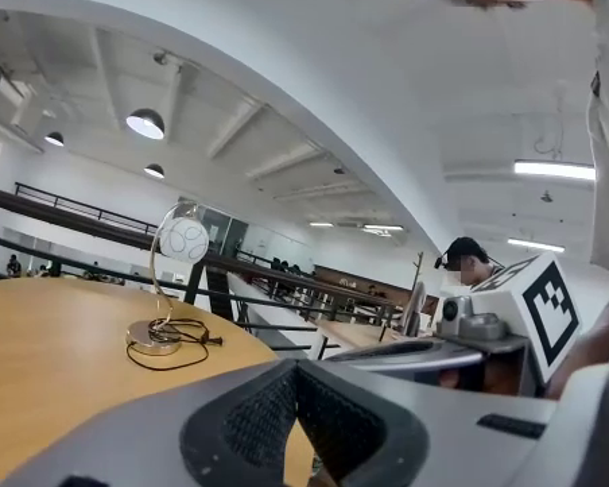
Estimate how far the spot at x=278, y=126 lies from the spot at x=248, y=103 in the physical scene.
(a) 0.4 m
(b) 0.8 m
(c) 0.2 m
(d) 0.1 m
Answer: b
Would the spot at x=284, y=100 be farther from the viewpoint than the spot at x=364, y=265?
(a) Yes
(b) No
Answer: b
What is the depth separation between the spot at x=415, y=165 and the spot at x=287, y=149, the farther of the two?
(a) 1.8 m
(b) 1.2 m
Answer: a
